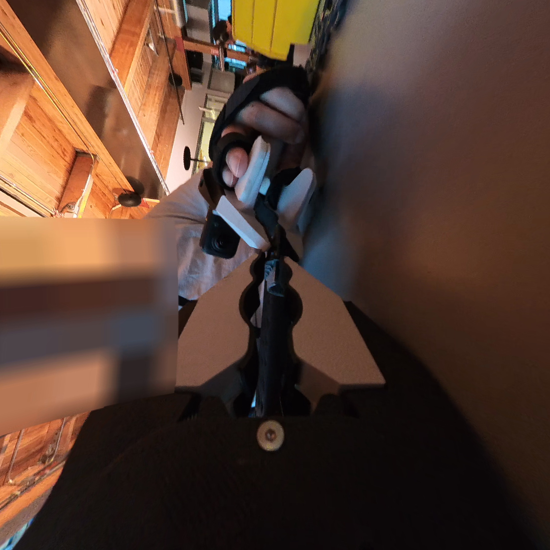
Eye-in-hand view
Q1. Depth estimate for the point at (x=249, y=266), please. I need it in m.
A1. About 0.117 m.

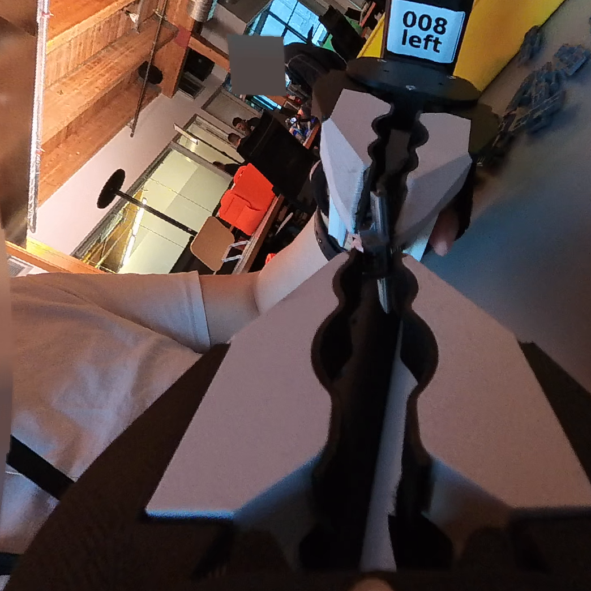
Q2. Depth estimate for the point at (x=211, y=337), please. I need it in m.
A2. About 0.479 m.

